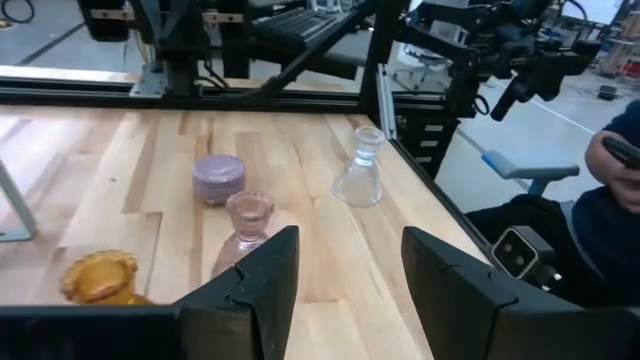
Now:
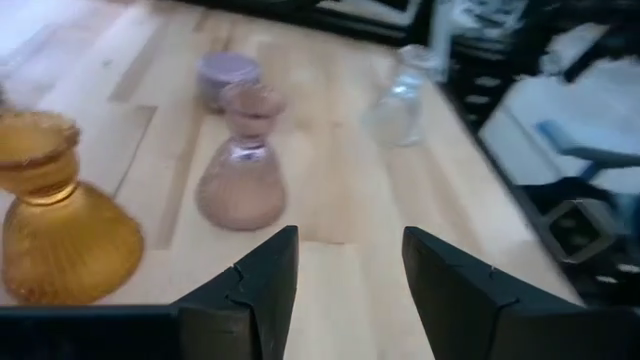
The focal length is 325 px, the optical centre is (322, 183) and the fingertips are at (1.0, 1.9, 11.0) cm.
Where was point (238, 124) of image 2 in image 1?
[240, 225]
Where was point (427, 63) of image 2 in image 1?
[378, 139]
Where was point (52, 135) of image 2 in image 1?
[118, 266]
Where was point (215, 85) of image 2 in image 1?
[210, 186]
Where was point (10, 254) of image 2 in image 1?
out of view
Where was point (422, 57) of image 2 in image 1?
[373, 136]
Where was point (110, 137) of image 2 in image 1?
[131, 245]
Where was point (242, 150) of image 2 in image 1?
[245, 242]
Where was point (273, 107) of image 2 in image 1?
[265, 208]
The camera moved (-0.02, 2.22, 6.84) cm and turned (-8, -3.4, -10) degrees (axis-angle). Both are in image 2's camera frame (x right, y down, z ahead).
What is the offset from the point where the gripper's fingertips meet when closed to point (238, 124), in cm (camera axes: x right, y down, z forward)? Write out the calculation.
Match in image 1: (240, 225)
Lens distortion: small
With the camera's turn undone = (240, 225) rotated by (8, 3.4, 10) degrees = (259, 166)
Shift in y = 166 − 124 = 42 px
Pixels from centre = 166 − 183 = -17 px
Depth = (focal length × move down − pixels from centre × move ahead) / shift = (325 × 2.22 − (-17) × 6.84) / 42 = (721.5 − (-116.28)) / 42 = 837.78 / 42 = 19.9 cm
Right of the camera = (x − centre x) × depth / focal length = (238 − 322) × 19.9 / 325 = -5.1 cm
Down from the camera = (y − centre y) × depth / focal length = (124 − 183) × 19.9 / 325 = -3.6 cm
From the fingertips = (right, down, depth) − fingertips = (-5.1, -3.6, 19.9) − (1.0, 1.9, 11.0) = (-6.1, -5.5, 8.9) cm
Is that point where the fingertips would close? no
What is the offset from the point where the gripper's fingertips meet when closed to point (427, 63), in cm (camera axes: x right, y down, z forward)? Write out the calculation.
Match in image 1: (378, 139)
Lens distortion: small
With the camera's turn undone = (378, 139) rotated by (8, 3.4, 10) degrees = (411, 104)
Shift in y = 104 − 63 = 41 px
Pixels from centre = 104 − 183 = -79 px
Depth = (focal length × move down − pixels from centre × move ahead) / shift = (325 × 2.22 − (-79) × 6.84) / 41 = (721.5 − (-540.36)) / 41 = 1261.86 / 41 = 30.8 cm
Right of the camera = (x − centre x) × depth / focal length = (427 − 322) × 30.8 / 325 = 10.0 cm
Down from the camera = (y − centre y) × depth / focal length = (63 − 183) × 30.8 / 325 = -11.4 cm
From the fingertips = (right, down, depth) − fingertips = (10.0, -11.4, 30.8) − (1.0, 1.9, 11.0) = (9.0, -13.3, 19.8) cm
Is that point where the fingertips would close? no
